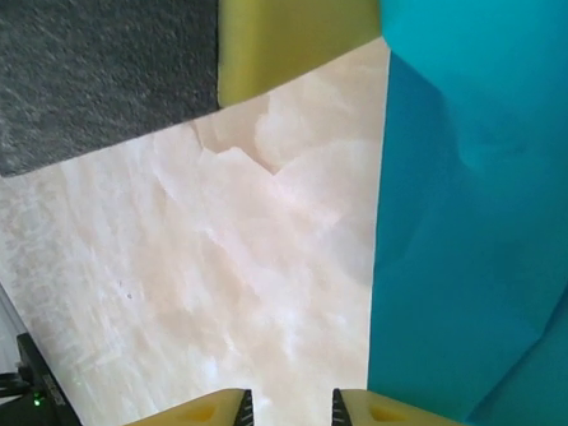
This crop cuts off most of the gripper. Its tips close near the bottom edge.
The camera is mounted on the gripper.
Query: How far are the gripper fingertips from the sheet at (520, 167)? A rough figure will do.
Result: Roughly 2 inches.
